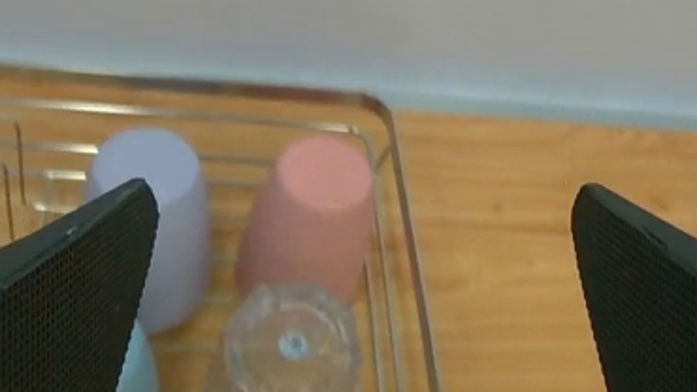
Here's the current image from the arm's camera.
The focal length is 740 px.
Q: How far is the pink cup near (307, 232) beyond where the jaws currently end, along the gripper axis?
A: 11.8cm.
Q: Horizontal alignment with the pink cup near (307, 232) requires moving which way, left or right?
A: Left.
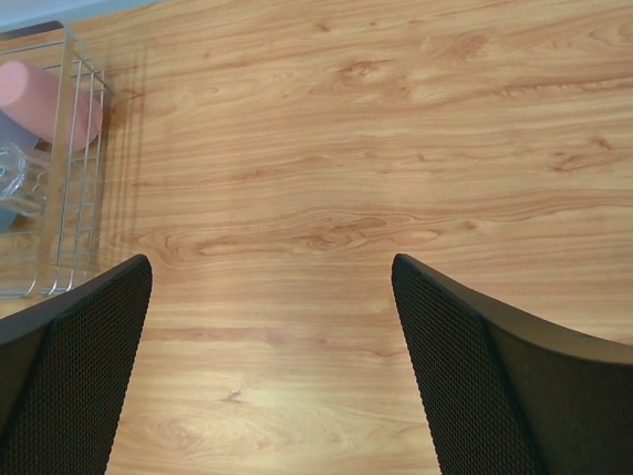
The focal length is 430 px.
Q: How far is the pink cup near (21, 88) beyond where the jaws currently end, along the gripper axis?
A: 29.3cm.
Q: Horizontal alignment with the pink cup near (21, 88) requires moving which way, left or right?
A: Left.
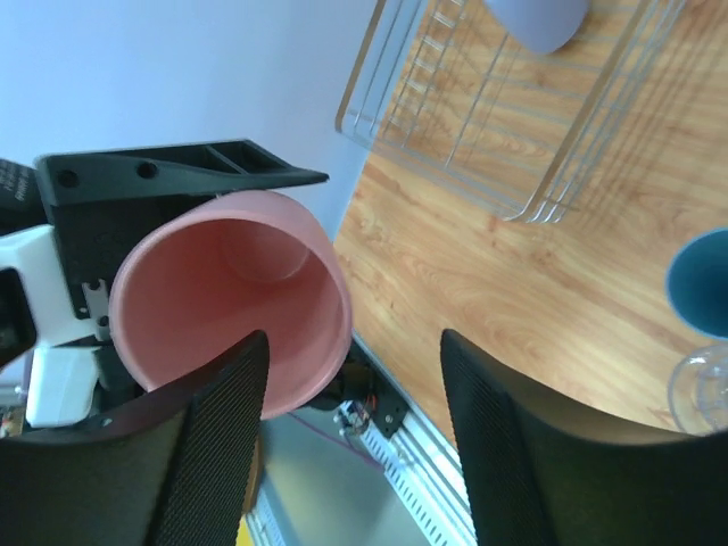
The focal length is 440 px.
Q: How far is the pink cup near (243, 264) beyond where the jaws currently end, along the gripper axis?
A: 6.9cm.
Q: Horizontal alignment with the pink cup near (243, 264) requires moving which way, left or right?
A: Left.
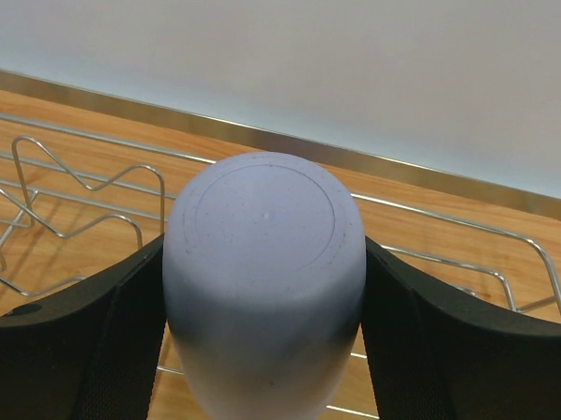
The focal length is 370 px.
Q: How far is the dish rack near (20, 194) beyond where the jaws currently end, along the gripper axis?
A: 9.4cm.
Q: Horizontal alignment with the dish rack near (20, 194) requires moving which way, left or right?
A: Left.
